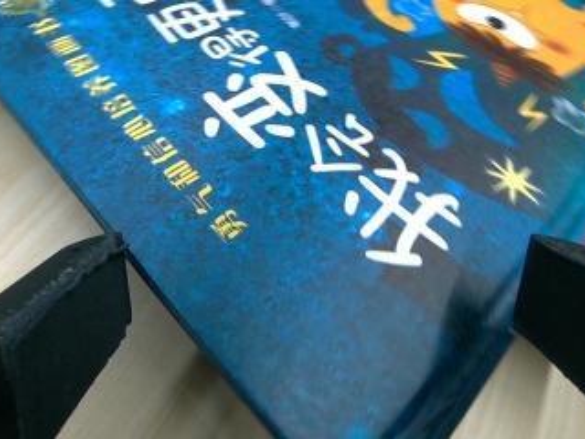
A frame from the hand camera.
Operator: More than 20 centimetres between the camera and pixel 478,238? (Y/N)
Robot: N.
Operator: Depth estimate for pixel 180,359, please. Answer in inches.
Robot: Around 4.9 inches.
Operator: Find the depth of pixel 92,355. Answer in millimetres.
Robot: Around 70 millimetres.
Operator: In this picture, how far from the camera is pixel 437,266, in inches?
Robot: Around 3.9 inches.
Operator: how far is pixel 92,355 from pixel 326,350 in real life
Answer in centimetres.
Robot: Around 4.6 centimetres.
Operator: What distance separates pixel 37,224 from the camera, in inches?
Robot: Around 5.3 inches.
